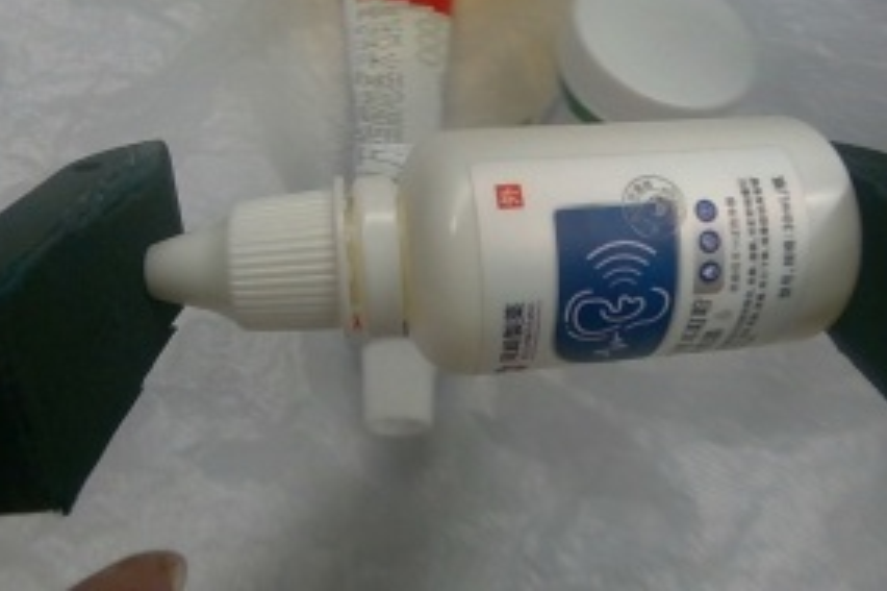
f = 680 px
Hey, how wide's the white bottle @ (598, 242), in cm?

approximately 2.7 centimeters

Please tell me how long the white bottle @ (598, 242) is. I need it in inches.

approximately 3.2 inches

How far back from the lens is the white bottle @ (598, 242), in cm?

approximately 7.1 centimeters

